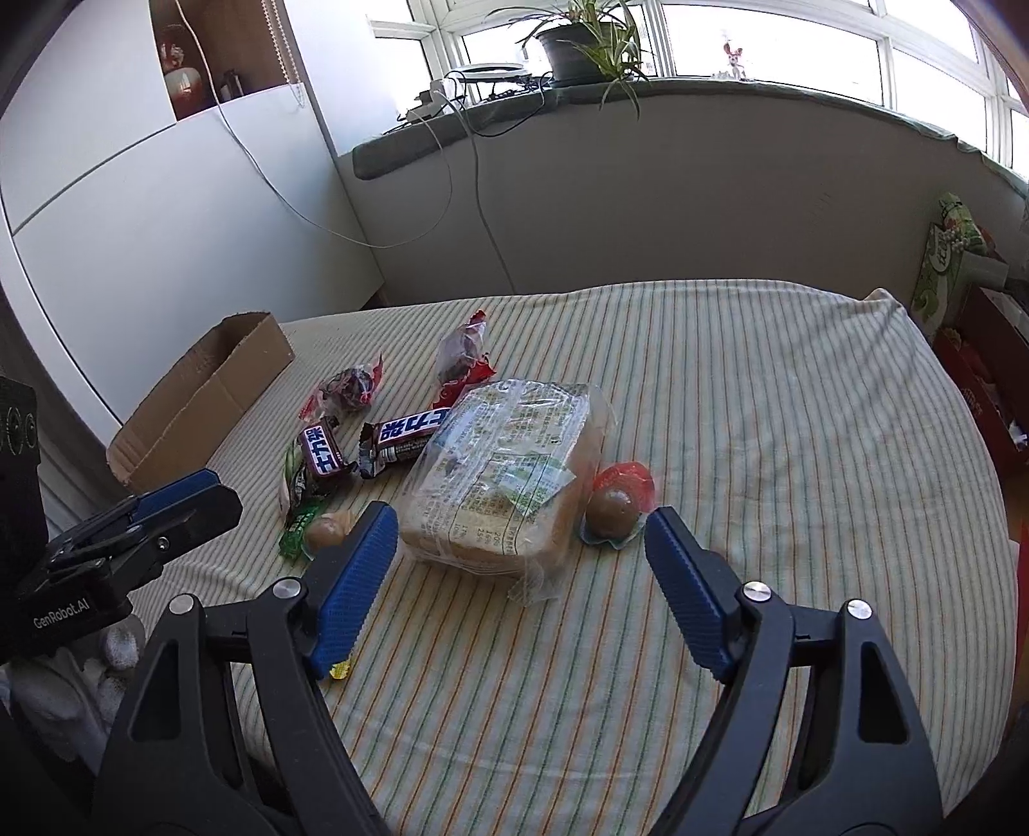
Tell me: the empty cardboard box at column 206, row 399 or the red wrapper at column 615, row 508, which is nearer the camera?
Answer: the red wrapper
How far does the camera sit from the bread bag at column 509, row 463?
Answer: 18.1 centimeters
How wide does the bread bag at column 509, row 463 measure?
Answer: 8.7 centimeters
